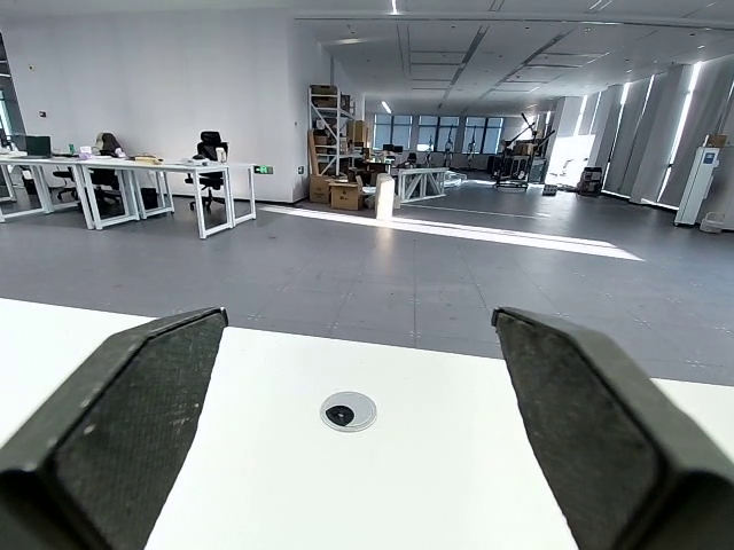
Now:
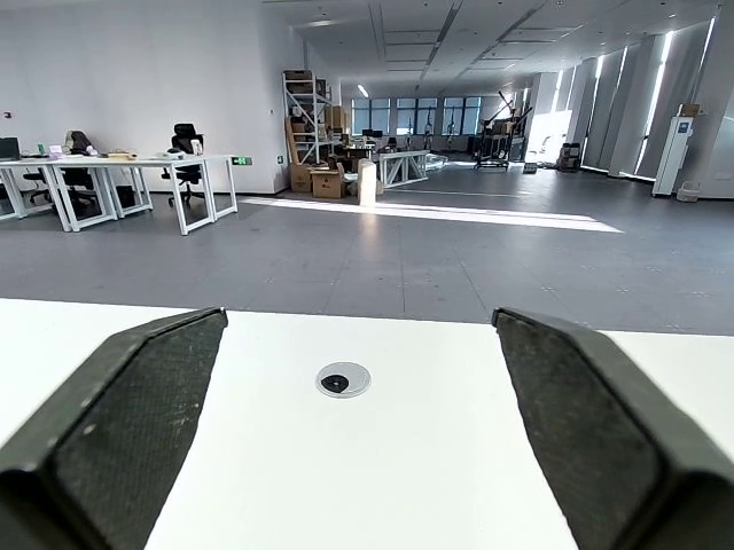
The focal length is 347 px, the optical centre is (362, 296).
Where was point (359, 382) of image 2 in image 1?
[365, 415]
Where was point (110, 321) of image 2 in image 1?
hidden
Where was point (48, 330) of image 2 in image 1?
[60, 337]
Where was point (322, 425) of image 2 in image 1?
[324, 461]
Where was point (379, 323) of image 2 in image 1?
[388, 351]
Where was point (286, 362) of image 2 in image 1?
[292, 387]
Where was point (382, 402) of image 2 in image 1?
[387, 439]
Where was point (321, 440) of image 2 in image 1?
[322, 477]
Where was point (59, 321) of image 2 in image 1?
[71, 328]
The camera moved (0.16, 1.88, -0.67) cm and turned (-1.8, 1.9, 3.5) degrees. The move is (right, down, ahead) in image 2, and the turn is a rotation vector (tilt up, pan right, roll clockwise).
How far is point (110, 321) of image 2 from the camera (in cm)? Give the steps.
Same point in image 1: hidden, so can't triangulate
Depth by eye ≈ 47.1 cm
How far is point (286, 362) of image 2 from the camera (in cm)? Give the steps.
Same point in image 1: (292, 387)
Lens distortion: small
With the camera's turn undone = (292, 387) rotated by (1.8, -1.9, -3.5) degrees = (286, 380)
Disparity in y = 380 - 362 = 18 px
Pixels from centre = 380 - 296 = 84 px
Depth = (focal length · move down - pixels from centre · move ahead) / disparity = (347 · 1.88 - 84 · (-0.67)) / 18 = (652.36 - (-56.28)) / 18 = 708.64 / 18 = 39.4 cm
